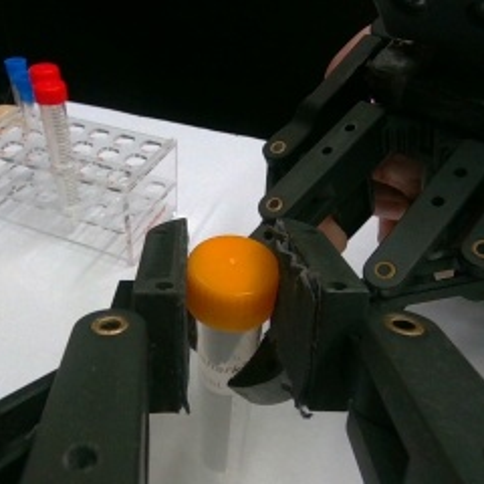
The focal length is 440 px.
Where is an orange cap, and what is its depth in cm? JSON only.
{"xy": [232, 267], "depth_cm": 10.0}
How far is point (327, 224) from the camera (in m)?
0.158
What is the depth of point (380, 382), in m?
0.064
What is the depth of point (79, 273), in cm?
33.5
